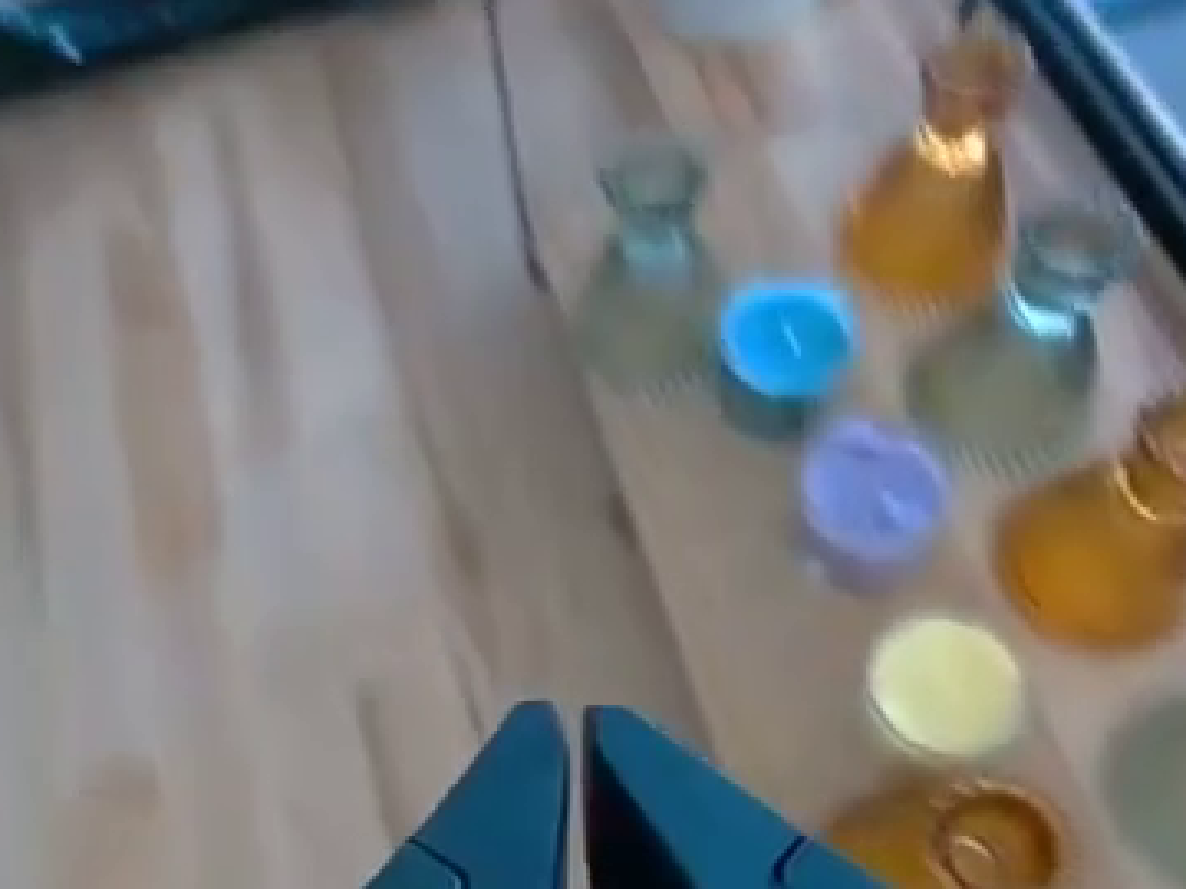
### To fix the centring error on the yellow candle located at 947,679, should the camera be rotated right or left?
right

### Which side should I shove the yellow candle located at 947,679 from, right or left, so it slides out of the frame across the more distant side edge?
right

